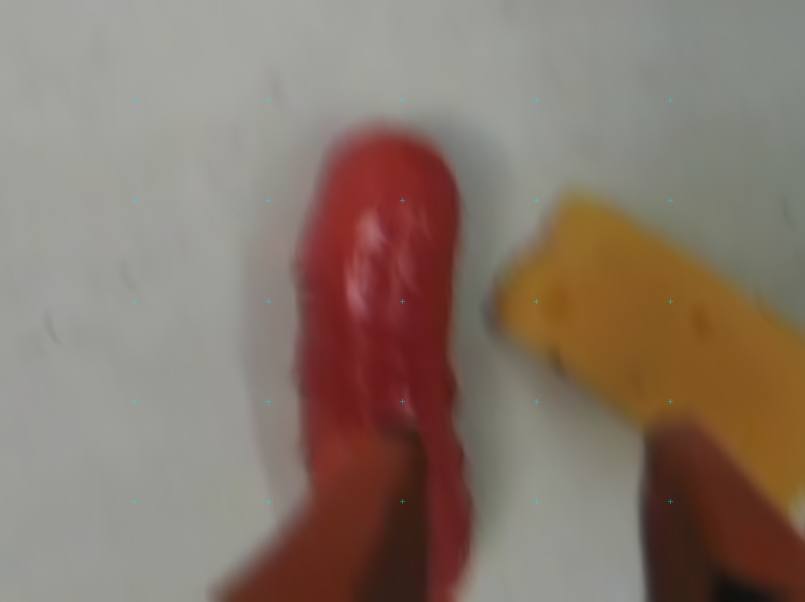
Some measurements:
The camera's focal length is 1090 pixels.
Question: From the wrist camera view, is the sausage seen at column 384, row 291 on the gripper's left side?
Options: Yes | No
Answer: Yes

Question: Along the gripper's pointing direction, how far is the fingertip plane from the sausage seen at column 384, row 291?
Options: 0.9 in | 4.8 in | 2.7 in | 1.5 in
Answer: 2.7 in

